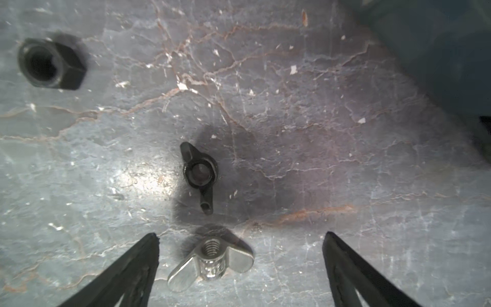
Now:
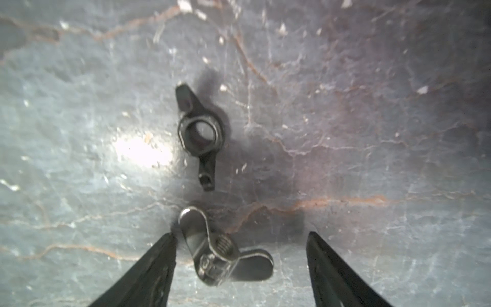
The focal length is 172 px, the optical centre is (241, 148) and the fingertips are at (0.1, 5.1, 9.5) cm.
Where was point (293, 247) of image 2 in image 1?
[284, 255]
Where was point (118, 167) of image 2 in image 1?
[138, 203]
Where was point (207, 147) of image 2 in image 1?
[205, 181]
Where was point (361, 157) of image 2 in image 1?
[326, 174]
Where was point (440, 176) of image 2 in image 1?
[393, 183]
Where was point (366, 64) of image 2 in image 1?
[315, 108]
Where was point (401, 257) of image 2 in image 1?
[379, 256]
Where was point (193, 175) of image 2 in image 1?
[197, 203]
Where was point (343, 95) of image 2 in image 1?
[303, 131]
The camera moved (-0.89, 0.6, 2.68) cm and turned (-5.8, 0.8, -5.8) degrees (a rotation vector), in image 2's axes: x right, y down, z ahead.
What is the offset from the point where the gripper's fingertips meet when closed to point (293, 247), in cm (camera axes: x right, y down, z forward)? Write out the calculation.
Match in image 1: (284, 255)
Lens distortion: small
Without the rotation = (284, 255) rotated by (5.8, -0.8, 5.8) degrees = (270, 235)
Parallax in x = 270 - 293 = -23 px
Pixels from centre = 270 - 241 = 29 px
Depth = (focal length * move right - pixels from centre * move ahead) / parallax = (172 * (-0.89) - 29 * 2.68) / (-23) = (-153.08 - 77.72) / (-23) = -230.8 / (-23) = 10.0 cm
Right of the camera ≈ 3.0 cm
Down from the camera ≈ 5.3 cm
Offset = (right, down, depth) - fingertips = (3.0, 5.3, 10.0) - (0.1, 5.1, 9.5) = (2.9, 0.2, 0.5) cm
If I closed now, would that point be between the fingertips? maybe
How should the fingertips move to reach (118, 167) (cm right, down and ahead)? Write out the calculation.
Match in image 1: (138, 203)
Lens distortion: small
Without the rotation = (138, 203) rotated by (5.8, -0.8, 5.8) degrees = (133, 174)
Parallax in x = 133 - 118 = 15 px
Pixels from centre = 133 - 241 = -108 px
Depth = (focal length * move right - pixels from centre * move ahead) / parallax = (172 * (-0.89) - (-108) * 2.68) / 15 = (-153.08 - (-289.44)) / 15 = 136.36 / 15 = 9.1 cm
Right of the camera = (x - centre x) * depth / focal length = (118 - 241) * 9.1 / 172 = -6.5 cm
Down from the camera = (y - centre y) * depth / focal length = (167 - 148) * 9.1 / 172 = 1.0 cm
Offset = (right, down, depth) - fingertips = (-6.5, 1.0, 9.1) - (0.1, 5.1, 9.5) = (-6.6, -4.1, -0.4) cm
If I closed now, would that point be between the fingertips? no
